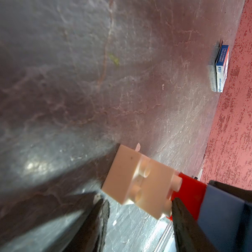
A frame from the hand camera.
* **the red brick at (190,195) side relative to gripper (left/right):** right
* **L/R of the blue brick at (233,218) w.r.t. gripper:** right
